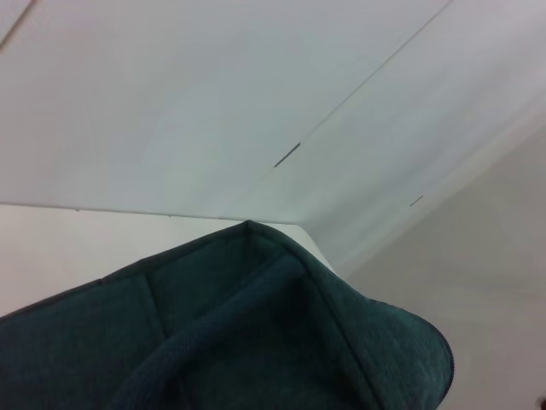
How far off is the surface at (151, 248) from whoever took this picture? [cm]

Approximately 52.9 centimeters.

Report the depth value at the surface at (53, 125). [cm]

Depth: 37.3 centimeters.

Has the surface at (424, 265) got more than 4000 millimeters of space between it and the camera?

no

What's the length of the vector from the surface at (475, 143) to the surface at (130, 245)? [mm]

That's roughly 906 millimeters.

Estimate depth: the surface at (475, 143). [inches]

Maybe 45.9 inches.

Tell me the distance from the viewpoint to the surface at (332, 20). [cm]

Maybe 45.6 centimeters.

